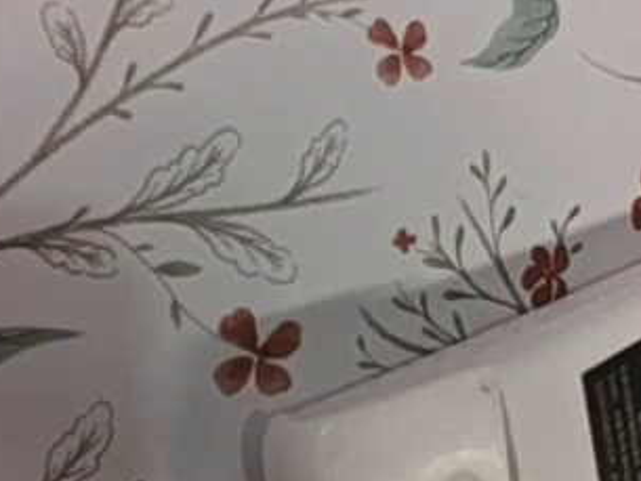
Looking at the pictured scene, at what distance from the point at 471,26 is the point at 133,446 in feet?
0.294

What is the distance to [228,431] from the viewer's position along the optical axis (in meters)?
0.103

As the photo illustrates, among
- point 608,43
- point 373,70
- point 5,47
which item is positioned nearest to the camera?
point 5,47

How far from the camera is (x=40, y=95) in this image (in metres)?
0.093

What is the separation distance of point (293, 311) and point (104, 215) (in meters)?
0.032

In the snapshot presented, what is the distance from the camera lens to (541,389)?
0.105m

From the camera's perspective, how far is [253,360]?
0.105m

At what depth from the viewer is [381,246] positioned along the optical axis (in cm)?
11.4

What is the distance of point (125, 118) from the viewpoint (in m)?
0.098

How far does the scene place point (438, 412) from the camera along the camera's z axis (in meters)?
0.096

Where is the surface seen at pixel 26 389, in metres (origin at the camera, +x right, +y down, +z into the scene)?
(-0.041, 0.020, 0.091)

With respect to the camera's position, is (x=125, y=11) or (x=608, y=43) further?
(x=608, y=43)

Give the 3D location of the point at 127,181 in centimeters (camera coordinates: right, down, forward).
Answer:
(-2.7, -0.8, 9.8)

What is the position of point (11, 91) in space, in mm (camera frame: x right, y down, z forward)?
(-42, -21, 91)

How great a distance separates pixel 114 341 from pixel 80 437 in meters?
0.015

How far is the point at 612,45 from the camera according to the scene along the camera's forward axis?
0.453ft

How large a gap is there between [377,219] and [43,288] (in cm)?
5.2

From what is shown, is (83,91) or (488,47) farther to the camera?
(488,47)

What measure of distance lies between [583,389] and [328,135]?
0.190ft

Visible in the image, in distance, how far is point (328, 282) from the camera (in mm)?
110

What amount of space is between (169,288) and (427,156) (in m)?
0.048

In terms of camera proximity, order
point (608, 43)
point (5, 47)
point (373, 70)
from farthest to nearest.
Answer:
point (608, 43) → point (373, 70) → point (5, 47)

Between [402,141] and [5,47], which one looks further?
[402,141]
